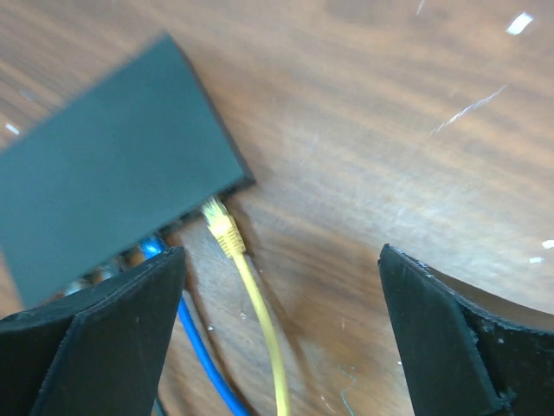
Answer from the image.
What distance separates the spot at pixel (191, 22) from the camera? about 8.7 in
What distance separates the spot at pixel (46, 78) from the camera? about 9.5 in
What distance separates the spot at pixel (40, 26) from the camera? about 9.7 in
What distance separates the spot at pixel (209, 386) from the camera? about 8.0 in
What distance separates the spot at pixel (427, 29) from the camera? about 7.6 in
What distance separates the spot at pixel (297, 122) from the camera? about 8.0 in
